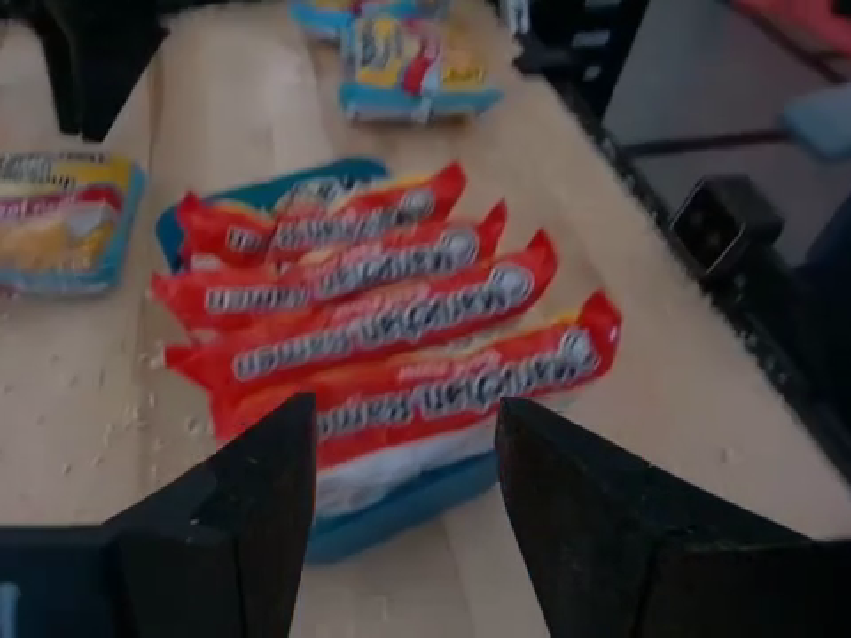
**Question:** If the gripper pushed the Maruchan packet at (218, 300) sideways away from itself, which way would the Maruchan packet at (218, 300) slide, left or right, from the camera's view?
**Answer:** left

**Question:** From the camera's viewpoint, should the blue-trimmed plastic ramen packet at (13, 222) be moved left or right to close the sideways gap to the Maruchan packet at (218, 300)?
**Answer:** right

